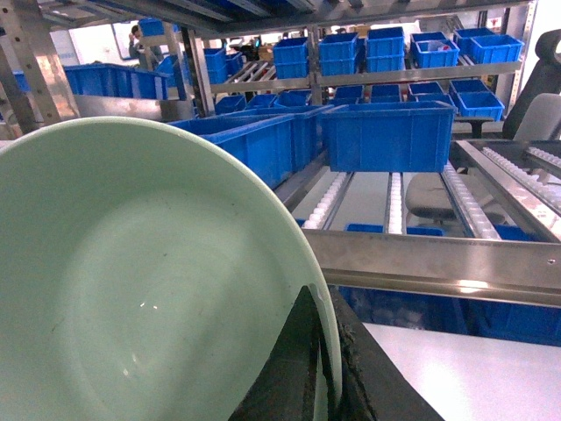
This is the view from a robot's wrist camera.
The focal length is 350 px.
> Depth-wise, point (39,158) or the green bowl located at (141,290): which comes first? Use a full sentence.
From the camera's viewpoint, the closer of point (39,158) and the green bowl located at (141,290) is point (39,158).
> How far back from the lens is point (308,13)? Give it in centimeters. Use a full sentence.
Relative to the camera, point (308,13) sits at a depth of 115.8 centimeters.
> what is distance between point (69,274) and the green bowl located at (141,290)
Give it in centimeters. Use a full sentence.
Going straight from point (69,274) to the green bowl located at (141,290) covers 2.6 centimeters.
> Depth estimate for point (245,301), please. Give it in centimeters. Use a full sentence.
From the lens, point (245,301) is about 11.8 centimeters away.
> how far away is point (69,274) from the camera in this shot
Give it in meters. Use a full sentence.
The range from the camera to point (69,274) is 0.125 meters.
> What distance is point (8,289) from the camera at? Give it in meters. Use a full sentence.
Looking through the camera, point (8,289) is about 0.115 meters away.
